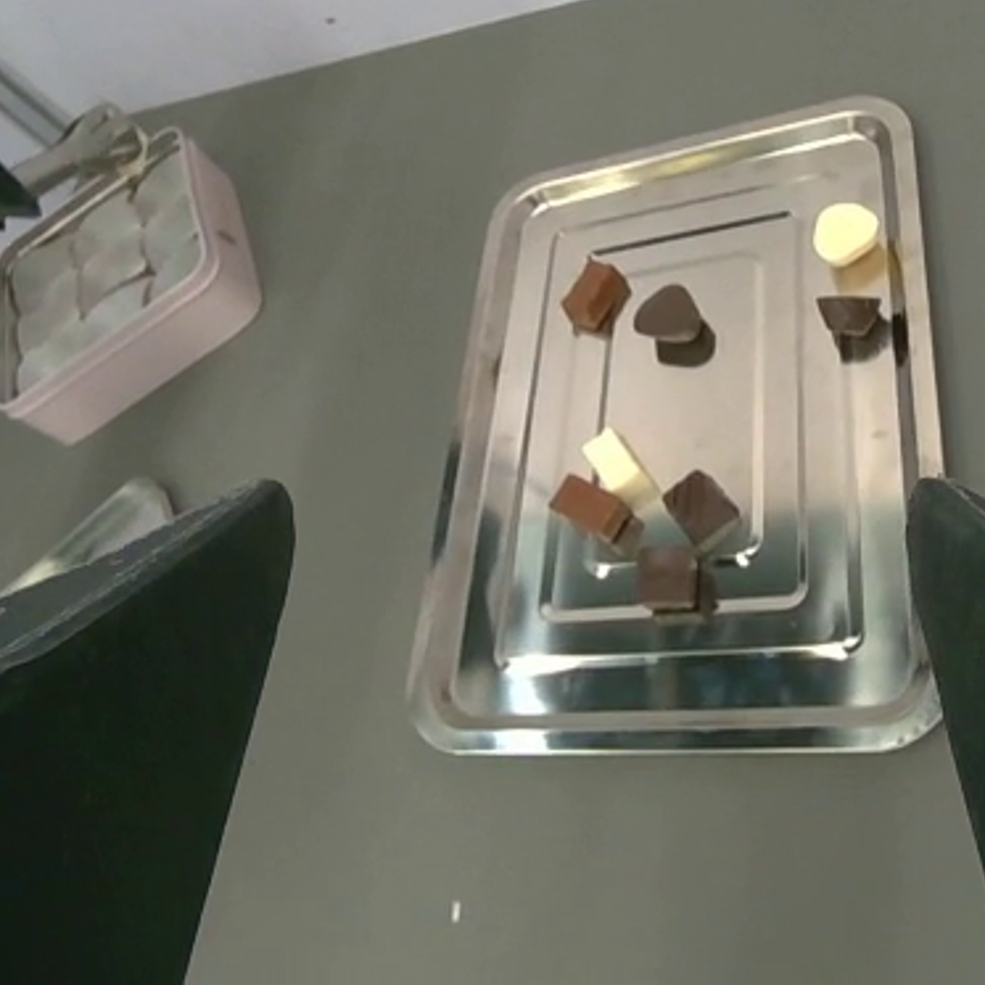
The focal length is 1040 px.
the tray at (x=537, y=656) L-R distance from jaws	left by 3.6 centimeters
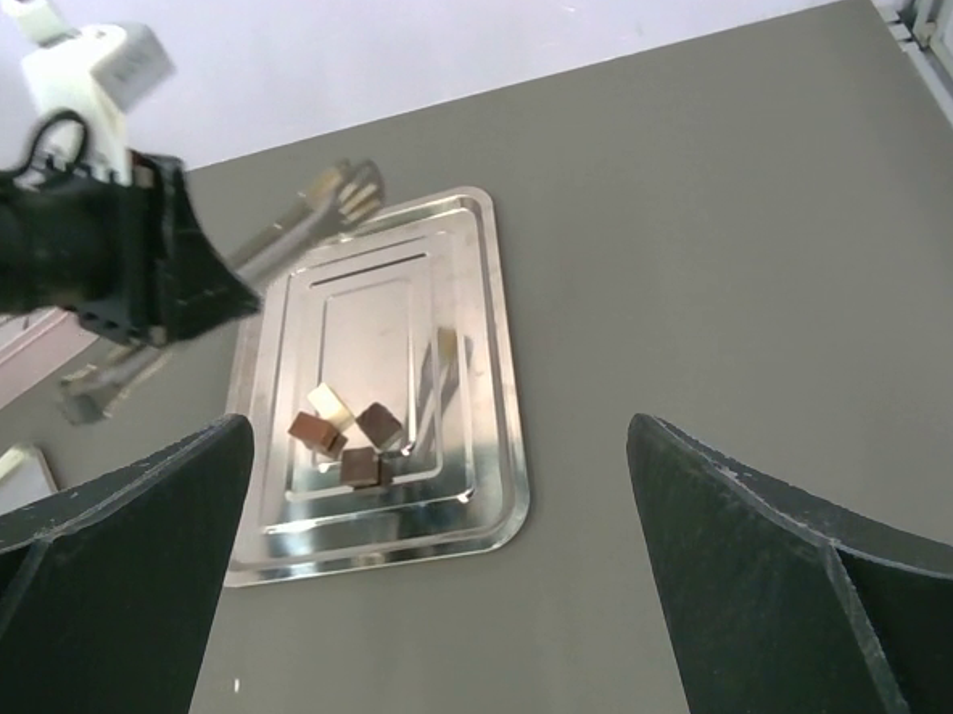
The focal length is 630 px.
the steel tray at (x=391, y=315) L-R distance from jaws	left by 5.1 centimeters
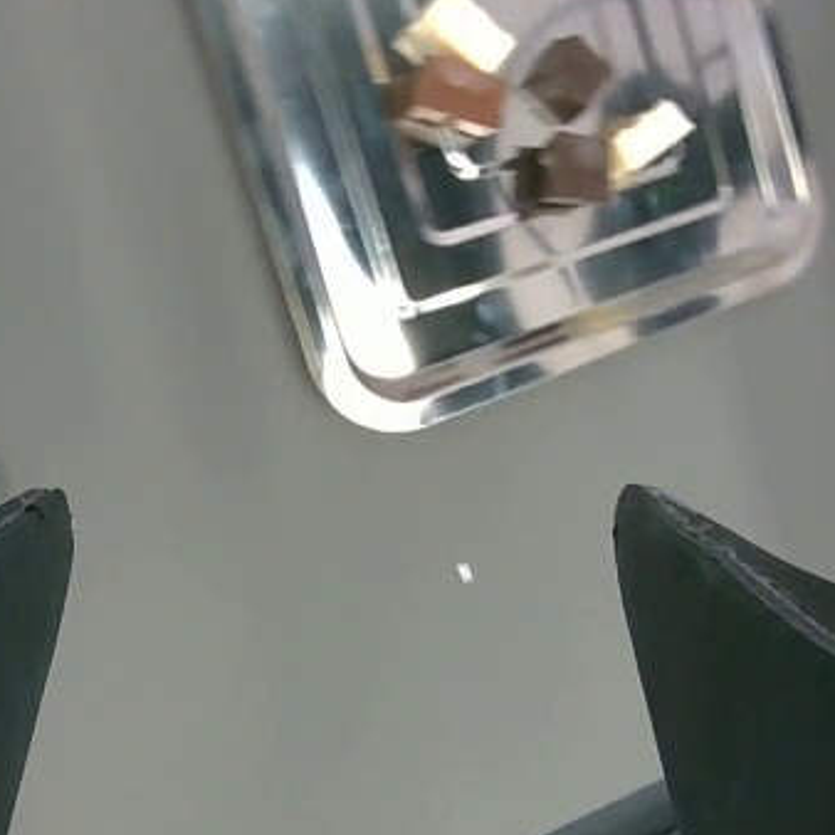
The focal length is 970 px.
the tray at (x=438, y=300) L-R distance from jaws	right by 3.8 centimeters
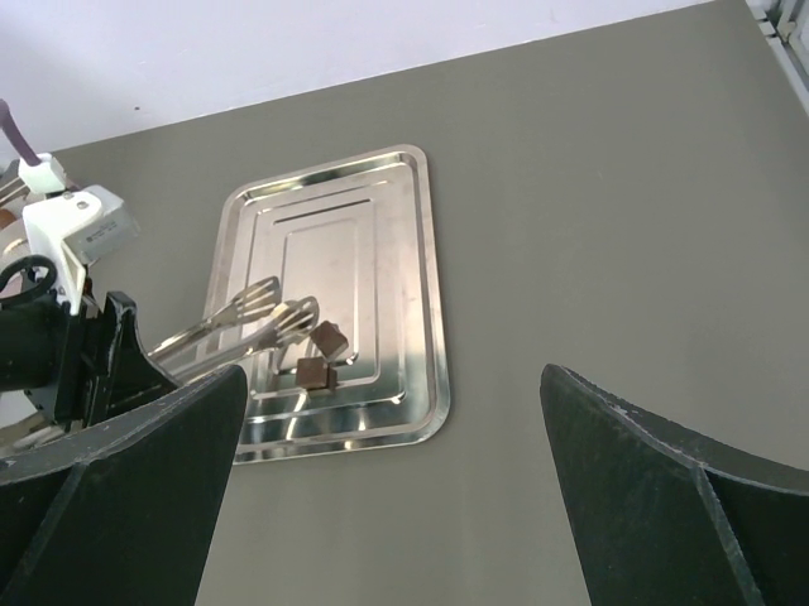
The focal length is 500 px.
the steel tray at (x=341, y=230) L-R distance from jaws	left by 6.5 centimeters
